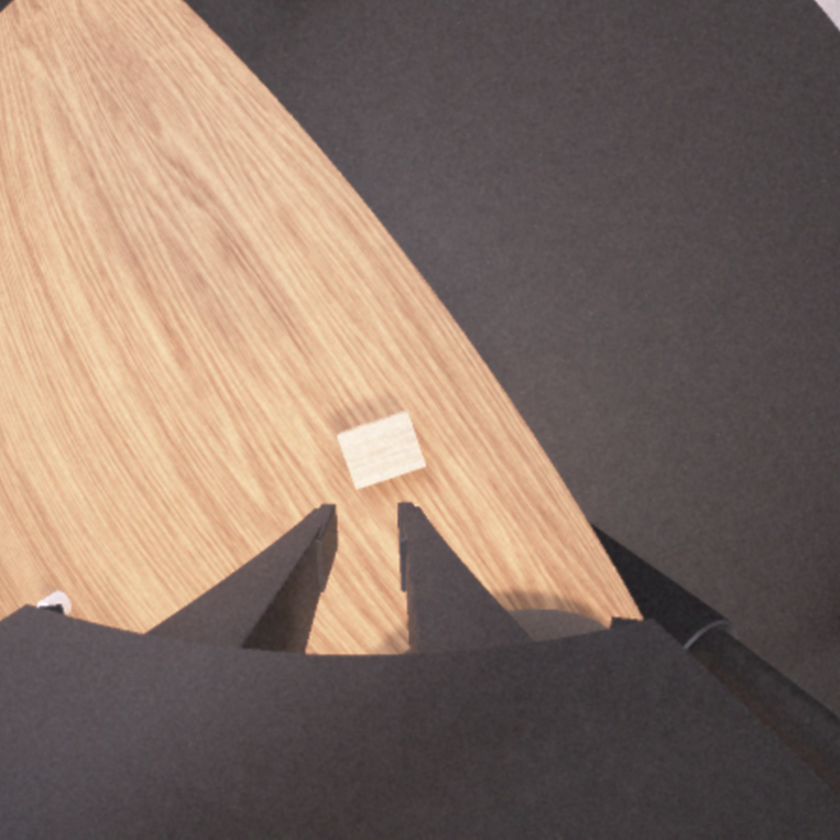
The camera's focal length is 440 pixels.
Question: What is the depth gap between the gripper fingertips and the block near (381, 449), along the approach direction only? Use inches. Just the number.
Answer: 4.9

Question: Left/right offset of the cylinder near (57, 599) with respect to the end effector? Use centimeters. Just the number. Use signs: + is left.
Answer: 30.7

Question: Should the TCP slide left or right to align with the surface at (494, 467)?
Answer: right

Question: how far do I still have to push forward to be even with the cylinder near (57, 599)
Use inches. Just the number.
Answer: 5.3

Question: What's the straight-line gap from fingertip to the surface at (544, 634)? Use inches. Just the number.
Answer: 9.4

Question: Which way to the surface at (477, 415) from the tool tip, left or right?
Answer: right

